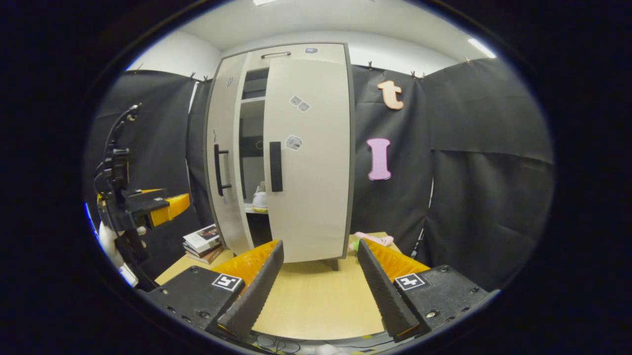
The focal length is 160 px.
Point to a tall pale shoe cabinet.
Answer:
(291, 148)

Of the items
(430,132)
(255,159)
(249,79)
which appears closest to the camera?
(249,79)

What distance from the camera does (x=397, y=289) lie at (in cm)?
5.9

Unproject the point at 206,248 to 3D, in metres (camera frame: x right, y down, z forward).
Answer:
(-0.521, 0.359, 0.538)

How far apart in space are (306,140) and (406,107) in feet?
3.079

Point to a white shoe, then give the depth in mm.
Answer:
(259, 198), 493 mm

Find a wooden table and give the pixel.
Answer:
(316, 301)

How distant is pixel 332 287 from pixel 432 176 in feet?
3.505

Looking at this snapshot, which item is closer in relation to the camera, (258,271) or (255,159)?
(258,271)

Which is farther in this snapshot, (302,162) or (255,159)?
(255,159)

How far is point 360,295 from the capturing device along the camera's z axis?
1.368ft

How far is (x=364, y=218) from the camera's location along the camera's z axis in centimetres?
105.4

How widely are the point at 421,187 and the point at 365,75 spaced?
1023 mm

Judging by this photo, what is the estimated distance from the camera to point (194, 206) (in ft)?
2.961

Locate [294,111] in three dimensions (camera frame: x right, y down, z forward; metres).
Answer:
(-0.063, -0.215, 0.388)

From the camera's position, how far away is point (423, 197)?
0.998 meters

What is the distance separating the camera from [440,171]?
33.88 inches

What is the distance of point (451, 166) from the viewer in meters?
0.754

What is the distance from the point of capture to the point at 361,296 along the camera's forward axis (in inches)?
16.17

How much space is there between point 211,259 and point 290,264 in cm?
39.5
